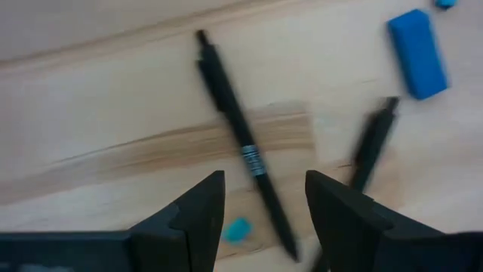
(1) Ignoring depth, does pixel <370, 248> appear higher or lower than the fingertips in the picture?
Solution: lower
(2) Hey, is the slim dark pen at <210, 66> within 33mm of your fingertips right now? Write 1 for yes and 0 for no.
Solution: 0
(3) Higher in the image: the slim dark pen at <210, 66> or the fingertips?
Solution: the slim dark pen at <210, 66>
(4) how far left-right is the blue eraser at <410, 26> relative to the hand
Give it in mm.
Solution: right by 84mm
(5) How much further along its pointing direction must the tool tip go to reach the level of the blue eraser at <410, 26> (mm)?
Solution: approx. 54mm
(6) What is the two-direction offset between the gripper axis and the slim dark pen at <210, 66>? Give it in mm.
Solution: left by 29mm, up by 46mm
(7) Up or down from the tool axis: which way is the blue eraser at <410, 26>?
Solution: up
